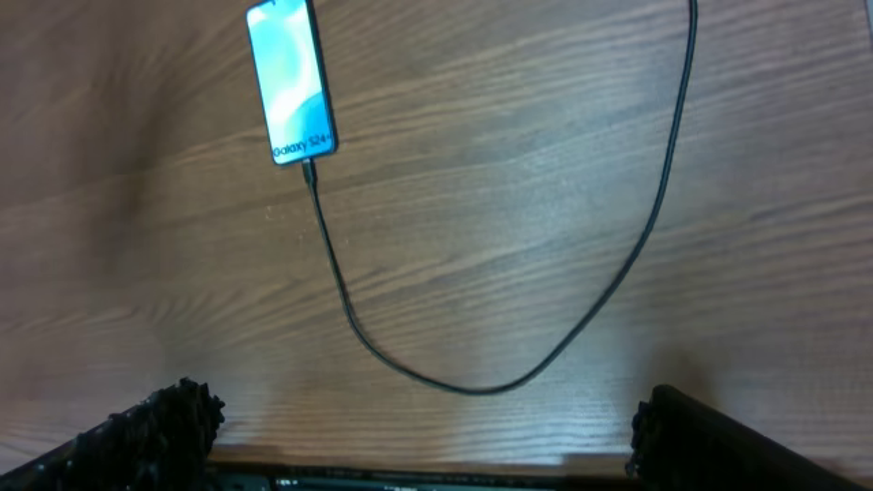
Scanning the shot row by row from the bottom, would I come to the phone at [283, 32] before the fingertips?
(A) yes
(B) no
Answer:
B
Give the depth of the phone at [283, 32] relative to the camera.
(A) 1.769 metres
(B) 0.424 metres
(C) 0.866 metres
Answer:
B
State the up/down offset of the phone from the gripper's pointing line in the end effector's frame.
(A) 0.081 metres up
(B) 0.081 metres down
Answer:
A
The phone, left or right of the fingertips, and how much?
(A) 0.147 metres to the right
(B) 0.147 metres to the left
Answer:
B
